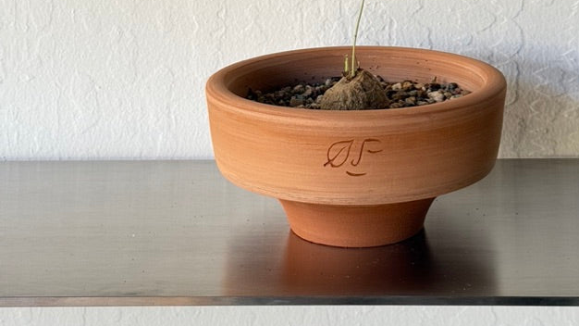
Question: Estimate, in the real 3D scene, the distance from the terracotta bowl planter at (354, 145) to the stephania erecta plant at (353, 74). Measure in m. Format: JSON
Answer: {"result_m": 0.081}

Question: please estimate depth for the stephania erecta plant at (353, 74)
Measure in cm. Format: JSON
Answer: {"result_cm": 77.9}

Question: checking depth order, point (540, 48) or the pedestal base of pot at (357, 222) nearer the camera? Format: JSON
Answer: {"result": "pedestal base of pot at (357, 222)"}

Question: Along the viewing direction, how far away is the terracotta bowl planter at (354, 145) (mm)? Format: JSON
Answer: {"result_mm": 706}

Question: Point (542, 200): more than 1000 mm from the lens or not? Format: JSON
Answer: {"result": false}

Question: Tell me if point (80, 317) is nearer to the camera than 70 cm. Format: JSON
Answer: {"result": false}

